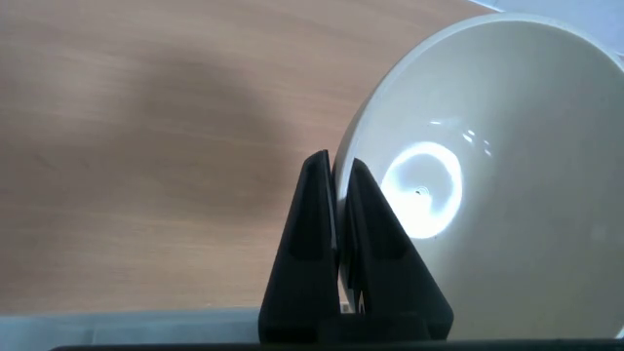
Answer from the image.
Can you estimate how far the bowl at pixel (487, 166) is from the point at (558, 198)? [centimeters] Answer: 3.3 cm
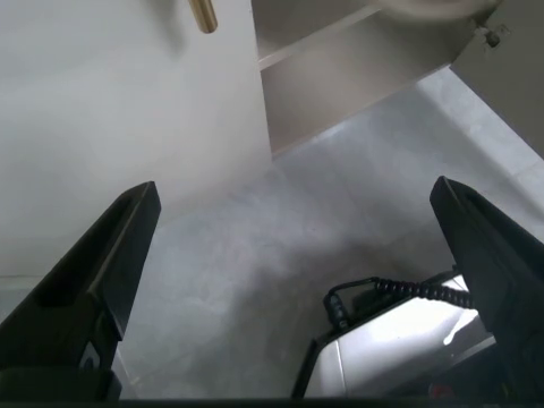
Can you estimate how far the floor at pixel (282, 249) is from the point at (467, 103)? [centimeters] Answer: 52.3 cm
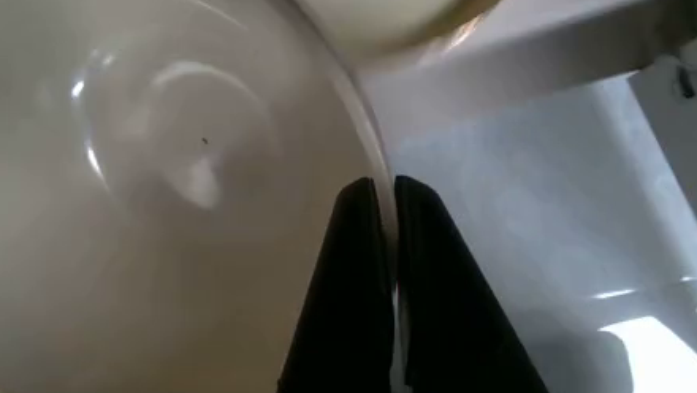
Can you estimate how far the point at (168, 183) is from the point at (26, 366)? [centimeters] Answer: 7.2 cm
